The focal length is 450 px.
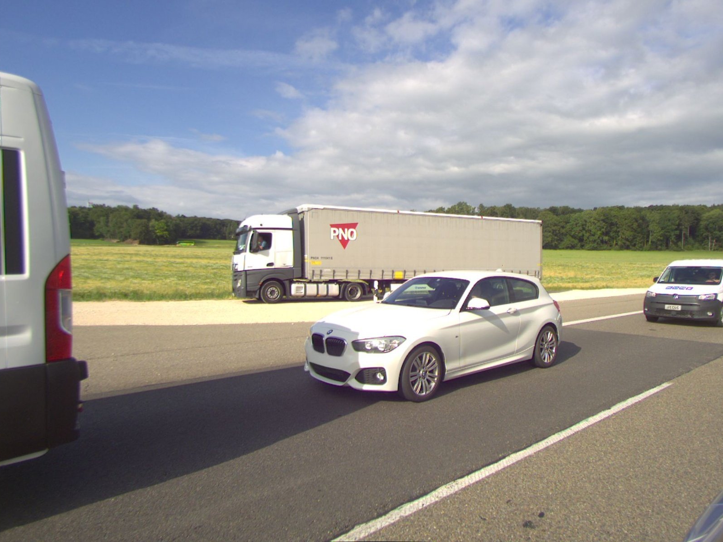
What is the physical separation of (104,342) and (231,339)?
2311 mm

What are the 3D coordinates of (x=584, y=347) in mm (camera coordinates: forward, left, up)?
(8177, -4132, -1355)

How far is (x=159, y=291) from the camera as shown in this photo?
28496mm

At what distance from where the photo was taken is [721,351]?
7734 mm

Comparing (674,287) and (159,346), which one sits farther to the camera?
(674,287)

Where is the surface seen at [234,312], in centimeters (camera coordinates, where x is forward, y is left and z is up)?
(1491, 416, -131)

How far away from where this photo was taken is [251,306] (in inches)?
678

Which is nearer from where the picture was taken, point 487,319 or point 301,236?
point 487,319

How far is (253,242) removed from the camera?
18666 millimetres

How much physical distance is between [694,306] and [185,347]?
39.6 feet

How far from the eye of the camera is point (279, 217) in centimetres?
1887

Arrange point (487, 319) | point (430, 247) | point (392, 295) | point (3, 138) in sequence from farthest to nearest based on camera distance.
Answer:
1. point (430, 247)
2. point (392, 295)
3. point (487, 319)
4. point (3, 138)

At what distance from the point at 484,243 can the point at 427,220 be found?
3.57 metres

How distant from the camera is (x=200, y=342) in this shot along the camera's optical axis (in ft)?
28.7

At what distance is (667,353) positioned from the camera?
24.7ft

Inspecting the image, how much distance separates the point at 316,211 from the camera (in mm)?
19394

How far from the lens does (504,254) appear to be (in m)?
23.5

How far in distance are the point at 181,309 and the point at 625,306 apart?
16136 mm

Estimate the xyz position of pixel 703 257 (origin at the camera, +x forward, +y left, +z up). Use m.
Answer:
(12.86, -10.09, 0.39)

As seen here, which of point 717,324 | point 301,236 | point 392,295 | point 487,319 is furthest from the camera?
point 301,236

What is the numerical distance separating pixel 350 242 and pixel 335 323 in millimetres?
14849

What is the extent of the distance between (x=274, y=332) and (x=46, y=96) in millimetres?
7693

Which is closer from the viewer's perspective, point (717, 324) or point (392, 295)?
point (392, 295)
